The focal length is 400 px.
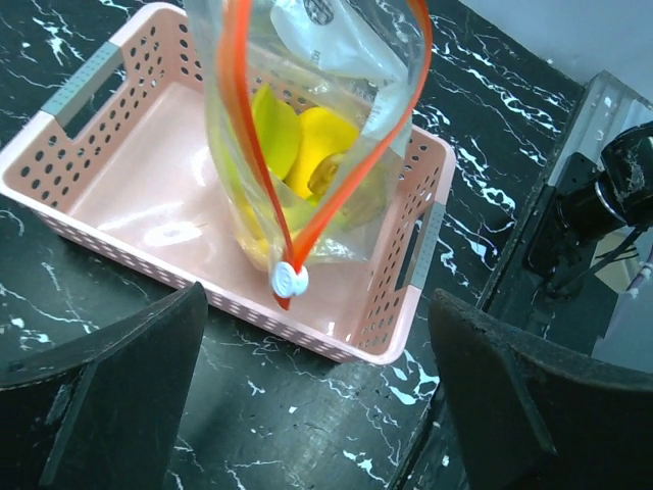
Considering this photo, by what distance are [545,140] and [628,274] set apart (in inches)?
7.53

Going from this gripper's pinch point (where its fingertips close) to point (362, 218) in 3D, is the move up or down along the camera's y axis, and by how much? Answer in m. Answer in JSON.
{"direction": "up", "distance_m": 0.038}

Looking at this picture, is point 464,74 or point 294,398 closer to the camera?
point 294,398

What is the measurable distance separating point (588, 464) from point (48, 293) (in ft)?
1.156

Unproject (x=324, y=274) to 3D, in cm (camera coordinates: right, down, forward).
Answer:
(0.5, 2.4, 36.9)

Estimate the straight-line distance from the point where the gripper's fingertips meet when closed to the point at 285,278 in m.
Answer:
0.032

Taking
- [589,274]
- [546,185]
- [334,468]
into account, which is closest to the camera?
[334,468]

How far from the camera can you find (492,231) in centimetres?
43.9

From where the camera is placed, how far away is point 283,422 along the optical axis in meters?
0.315

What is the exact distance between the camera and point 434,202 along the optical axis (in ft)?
1.073

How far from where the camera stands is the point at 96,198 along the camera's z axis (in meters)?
0.342

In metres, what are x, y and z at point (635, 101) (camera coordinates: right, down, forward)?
(0.476, -0.220, 0.595)

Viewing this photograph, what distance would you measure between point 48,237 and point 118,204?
5.9 cm

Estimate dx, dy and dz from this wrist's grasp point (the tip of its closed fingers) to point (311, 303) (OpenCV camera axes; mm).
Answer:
(-5, 31, 205)

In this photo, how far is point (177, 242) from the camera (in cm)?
34.5

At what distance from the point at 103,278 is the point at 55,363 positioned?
0.272m

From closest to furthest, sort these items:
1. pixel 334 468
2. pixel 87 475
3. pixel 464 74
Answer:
pixel 87 475 → pixel 334 468 → pixel 464 74

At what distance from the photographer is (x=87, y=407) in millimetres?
75

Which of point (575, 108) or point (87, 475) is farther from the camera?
point (575, 108)

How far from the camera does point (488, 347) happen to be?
0.095 meters

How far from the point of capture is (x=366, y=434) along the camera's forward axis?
1.074 ft

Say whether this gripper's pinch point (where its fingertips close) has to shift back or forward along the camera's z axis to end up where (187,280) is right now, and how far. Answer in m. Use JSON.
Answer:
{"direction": "forward", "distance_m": 0.107}

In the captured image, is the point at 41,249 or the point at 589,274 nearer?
the point at 41,249

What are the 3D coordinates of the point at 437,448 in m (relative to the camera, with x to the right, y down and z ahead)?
(0.101, 0.172, 0.339)

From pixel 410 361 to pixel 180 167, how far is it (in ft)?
0.908

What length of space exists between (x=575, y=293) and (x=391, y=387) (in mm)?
242

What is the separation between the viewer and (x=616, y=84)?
1.959 ft
